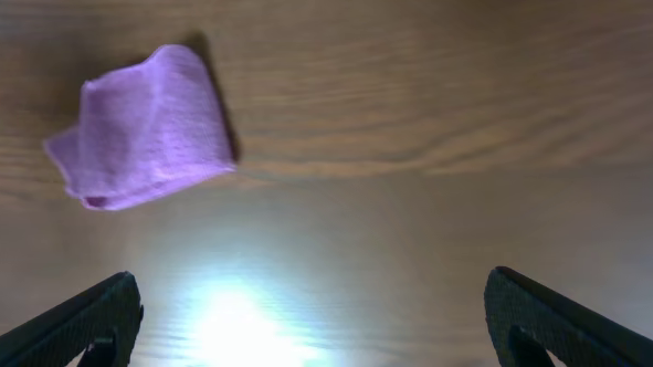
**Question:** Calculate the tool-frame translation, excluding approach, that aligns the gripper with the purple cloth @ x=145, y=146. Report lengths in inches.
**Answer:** 5.7 inches to the left; 1.8 inches down

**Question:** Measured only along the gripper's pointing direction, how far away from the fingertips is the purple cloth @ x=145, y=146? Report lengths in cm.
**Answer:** about 22.5 centimeters

